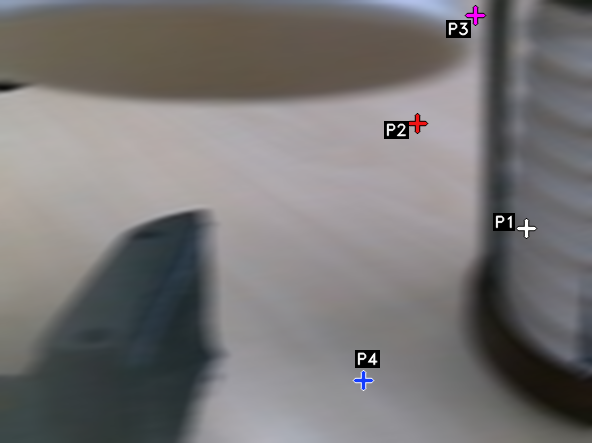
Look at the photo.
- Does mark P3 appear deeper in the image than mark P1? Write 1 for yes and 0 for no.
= 1
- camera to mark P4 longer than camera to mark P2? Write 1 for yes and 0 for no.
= 0
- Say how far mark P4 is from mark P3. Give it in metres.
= 0.406
